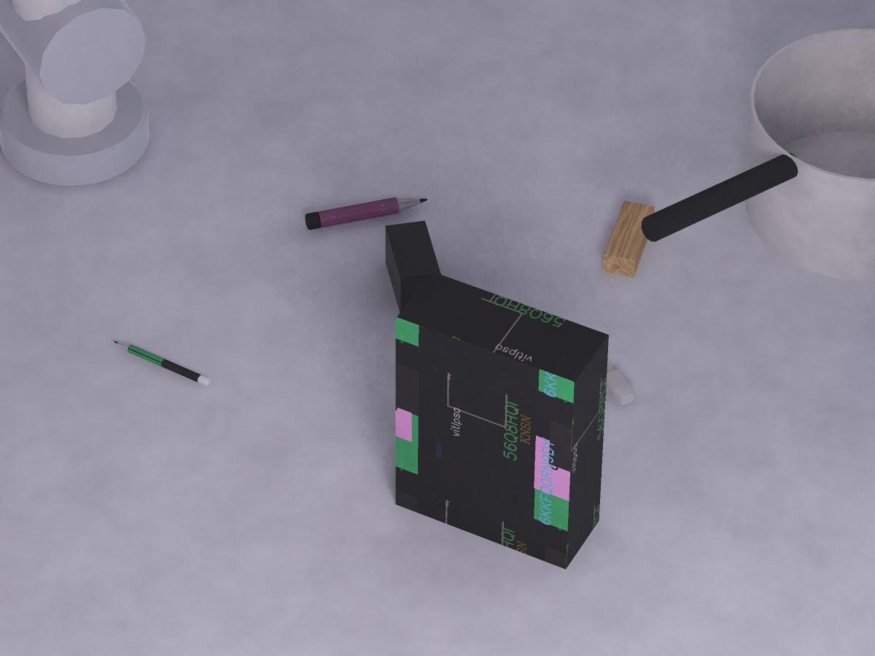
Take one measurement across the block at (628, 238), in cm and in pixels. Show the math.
Physical size ≈ 3.0 cm
Endpoints: (612, 233), (645, 244)
Size in the image = √((645 − 612)² + (244 − 233)²) = 35 px
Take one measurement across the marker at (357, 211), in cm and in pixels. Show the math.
Physical size ≈ 10.8 cm
Endpoints: (305, 222), (426, 199)
Size in the image = √((426 − 305)² + (222 − 199)²) = 123 px
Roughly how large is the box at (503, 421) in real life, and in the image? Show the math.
Physical size ≈ 17.1 cm
Endpoints: (396, 383), (602, 457)
Size in the image = √((602 − 396)² + (457 − 383)²) = 219 px
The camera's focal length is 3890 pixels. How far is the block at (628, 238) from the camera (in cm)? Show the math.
Depth = focal length × physical size ÷ size in the image = 3890 × 3.0 ÷ 35 = 333.4 cm
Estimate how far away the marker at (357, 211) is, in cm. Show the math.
Depth = focal length × physical size ÷ size in the image = 3890 × 10.8 ÷ 123 = 341.6 cm
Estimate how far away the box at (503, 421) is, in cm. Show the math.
Depth = focal length × physical size ÷ size in the image = 3890 × 17.1 ÷ 219 = 303.7 cm
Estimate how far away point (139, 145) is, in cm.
338.6
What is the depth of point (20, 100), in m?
3.402
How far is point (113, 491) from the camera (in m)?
3.106
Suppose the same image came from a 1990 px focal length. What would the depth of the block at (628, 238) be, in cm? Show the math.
Depth = focal length × physical size ÷ size in the image = 1990 × 3.0 ÷ 35 = 170.6 cm
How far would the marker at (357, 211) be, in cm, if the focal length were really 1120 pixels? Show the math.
Depth = focal length × physical size ÷ size in the image = 1120 × 10.8 ÷ 123 = 98.3 cm
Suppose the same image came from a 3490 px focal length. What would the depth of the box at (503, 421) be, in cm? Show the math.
Depth = focal length × physical size ÷ size in the image = 3490 × 17.1 ÷ 219 = 272.5 cm
